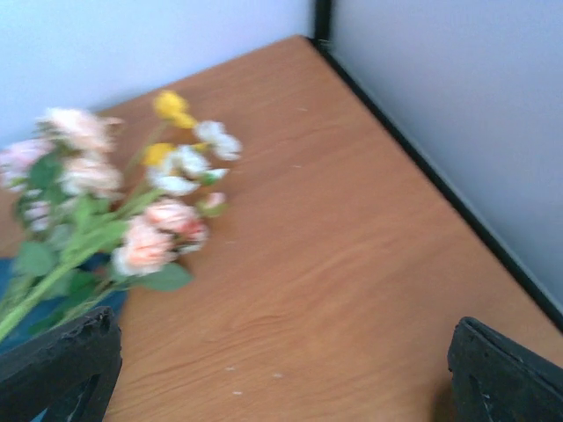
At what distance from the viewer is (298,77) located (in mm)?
534

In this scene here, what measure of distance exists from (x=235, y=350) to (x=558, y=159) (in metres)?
0.365

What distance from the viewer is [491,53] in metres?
0.339

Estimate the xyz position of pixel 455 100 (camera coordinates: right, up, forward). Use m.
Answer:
(0.207, 0.130, 0.407)

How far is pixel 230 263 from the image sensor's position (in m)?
0.397

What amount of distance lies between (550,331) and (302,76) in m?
0.451

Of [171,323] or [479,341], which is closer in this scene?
[479,341]

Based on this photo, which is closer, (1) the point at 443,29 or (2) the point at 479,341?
(2) the point at 479,341

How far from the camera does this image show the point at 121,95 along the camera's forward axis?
532mm

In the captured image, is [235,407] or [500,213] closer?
[235,407]

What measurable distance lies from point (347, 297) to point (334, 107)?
27.5 cm

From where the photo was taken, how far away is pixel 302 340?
0.352 meters

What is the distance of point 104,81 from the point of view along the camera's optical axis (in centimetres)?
50.1

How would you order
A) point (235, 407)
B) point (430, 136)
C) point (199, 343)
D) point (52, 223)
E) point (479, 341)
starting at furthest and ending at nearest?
point (430, 136)
point (52, 223)
point (199, 343)
point (235, 407)
point (479, 341)

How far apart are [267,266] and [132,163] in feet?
0.792

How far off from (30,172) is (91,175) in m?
0.075

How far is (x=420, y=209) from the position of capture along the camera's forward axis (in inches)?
16.23

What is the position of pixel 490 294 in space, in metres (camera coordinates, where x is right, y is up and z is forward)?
(0.221, -0.091, 0.360)

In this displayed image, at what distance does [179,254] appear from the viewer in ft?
1.307

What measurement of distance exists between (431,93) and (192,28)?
0.349 m

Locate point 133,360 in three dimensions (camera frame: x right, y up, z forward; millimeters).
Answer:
(-153, -157, 353)

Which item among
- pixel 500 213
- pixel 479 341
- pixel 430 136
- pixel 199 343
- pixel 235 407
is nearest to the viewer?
pixel 479 341

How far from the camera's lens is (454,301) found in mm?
360
